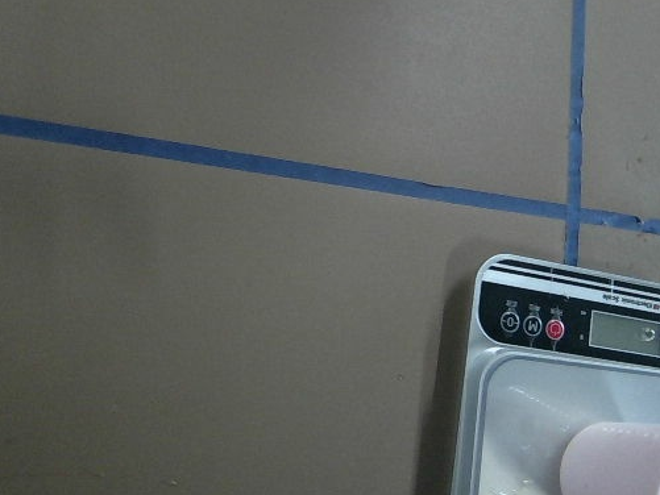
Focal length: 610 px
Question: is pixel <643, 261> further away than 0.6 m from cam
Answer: No

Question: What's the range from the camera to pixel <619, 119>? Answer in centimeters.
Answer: About 40.1 cm

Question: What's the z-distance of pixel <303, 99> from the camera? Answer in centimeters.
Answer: About 35.5 cm

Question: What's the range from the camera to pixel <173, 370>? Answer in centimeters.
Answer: About 32.7 cm

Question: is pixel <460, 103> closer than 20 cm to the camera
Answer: No

